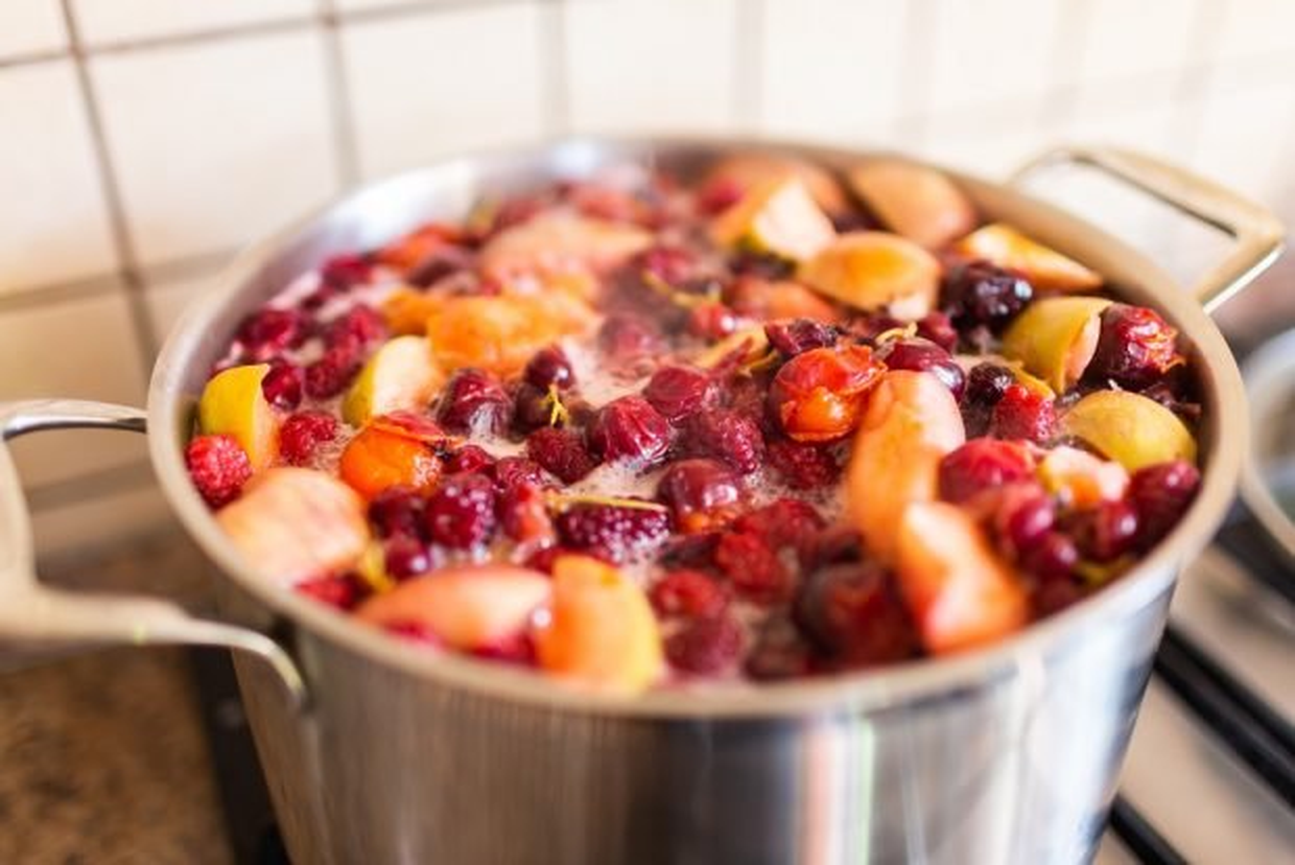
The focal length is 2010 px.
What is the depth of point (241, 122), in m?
0.64
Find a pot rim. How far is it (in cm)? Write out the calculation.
Position in the image: (717, 696)
Edges: (157, 471), (1218, 512)
Size in the image = sqrt((1218 - 157)^2 + (512 - 471)^2) = 1062 px
Real size ≈ 23.3 cm
Distance = focal length * real size / size in the image = 2010 * 23.3 / 1062 = 44.1 cm
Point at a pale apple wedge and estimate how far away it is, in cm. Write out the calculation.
Position in the image: (464, 604)
Edges: (356, 613), (550, 594)
Size in the image = sqrt((550 - 356)^2 + (613 - 594)^2) = 195 px
Real size ≈ 4.6 cm
Distance = focal length * real size / size in the image = 2010 * 4.6 / 195 = 47.4 cm
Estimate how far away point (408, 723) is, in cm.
44.8
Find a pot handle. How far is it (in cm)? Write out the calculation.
Position in the image: (1191, 203)
Edges: (1064, 147), (1270, 260)
Size in the image = sqrt((1270 - 1064)^2 + (260 - 147)^2) = 235 px
Real size ≈ 6.8 cm
Distance = focal length * real size / size in the image = 2010 * 6.8 / 235 = 58.2 cm
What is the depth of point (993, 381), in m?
0.56
